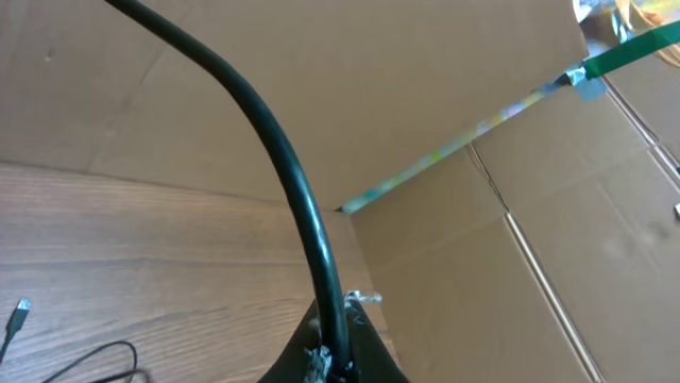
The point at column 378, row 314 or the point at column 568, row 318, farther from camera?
point at column 378, row 314
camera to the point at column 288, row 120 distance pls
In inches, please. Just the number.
25.6
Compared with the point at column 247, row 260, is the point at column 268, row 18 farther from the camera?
no
